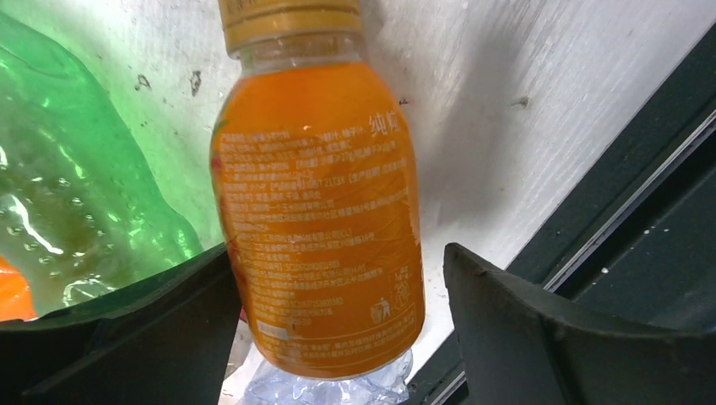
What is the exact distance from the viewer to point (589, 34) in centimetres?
11.6

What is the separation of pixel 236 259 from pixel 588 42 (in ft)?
0.43

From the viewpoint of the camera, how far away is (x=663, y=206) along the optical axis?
146mm

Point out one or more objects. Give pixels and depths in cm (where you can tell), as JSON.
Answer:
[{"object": "small orange bottle", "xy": [317, 212], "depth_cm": 9.2}, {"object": "green bottle", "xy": [77, 186], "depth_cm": 12.4}, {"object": "crushed clear bottle", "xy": [329, 389]}]

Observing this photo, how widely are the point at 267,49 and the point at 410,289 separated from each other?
0.08 metres

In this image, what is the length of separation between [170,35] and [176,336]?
0.11 meters

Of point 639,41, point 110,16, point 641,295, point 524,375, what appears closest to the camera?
point 524,375

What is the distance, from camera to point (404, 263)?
0.11m

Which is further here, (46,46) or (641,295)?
(641,295)

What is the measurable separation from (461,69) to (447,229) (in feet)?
0.23

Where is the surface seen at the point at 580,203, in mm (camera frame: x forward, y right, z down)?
(151, 94, -1)

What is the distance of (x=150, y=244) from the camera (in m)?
0.13

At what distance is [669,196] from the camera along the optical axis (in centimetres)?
14.3

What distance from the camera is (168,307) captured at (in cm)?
8.6

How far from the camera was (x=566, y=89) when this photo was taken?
0.13 meters

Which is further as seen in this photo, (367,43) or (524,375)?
(367,43)

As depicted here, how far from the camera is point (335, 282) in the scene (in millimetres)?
98

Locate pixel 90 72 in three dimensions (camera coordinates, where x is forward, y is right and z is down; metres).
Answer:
(0.149, -0.109, -0.056)
